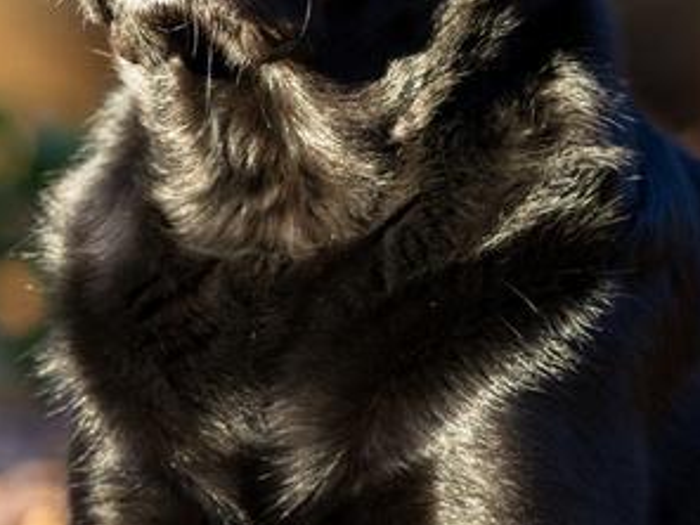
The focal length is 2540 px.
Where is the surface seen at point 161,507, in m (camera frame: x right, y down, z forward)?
(-0.29, 0.38, 3.95)

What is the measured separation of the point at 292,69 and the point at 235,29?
7.7 inches

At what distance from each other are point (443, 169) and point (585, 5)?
384mm

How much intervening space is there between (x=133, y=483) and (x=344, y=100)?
713mm

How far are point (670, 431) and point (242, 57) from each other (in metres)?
0.92

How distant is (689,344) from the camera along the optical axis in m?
4.15

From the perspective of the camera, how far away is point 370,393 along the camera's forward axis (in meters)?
3.85

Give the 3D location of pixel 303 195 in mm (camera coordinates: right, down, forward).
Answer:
(-74, -109, 4110)

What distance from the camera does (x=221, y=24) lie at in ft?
13.2

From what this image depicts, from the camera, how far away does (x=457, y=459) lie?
377 cm

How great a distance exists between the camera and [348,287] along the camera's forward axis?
13.0ft

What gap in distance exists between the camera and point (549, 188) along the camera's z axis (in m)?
3.96

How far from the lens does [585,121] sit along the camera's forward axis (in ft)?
13.2

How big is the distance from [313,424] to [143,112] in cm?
78

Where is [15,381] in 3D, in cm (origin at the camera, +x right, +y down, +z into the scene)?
(-107, 38, 821)

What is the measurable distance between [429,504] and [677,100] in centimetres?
634

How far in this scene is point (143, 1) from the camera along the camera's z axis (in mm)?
4022

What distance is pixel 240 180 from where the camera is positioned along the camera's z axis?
417 cm
